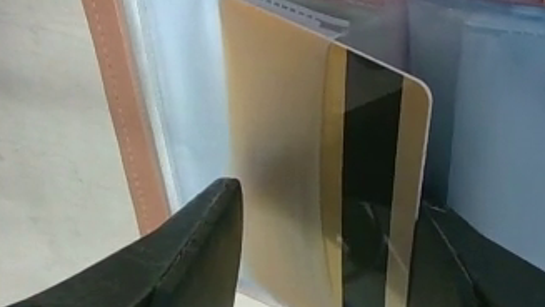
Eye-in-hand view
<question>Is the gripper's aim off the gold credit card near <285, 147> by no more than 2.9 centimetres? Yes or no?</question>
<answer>yes</answer>
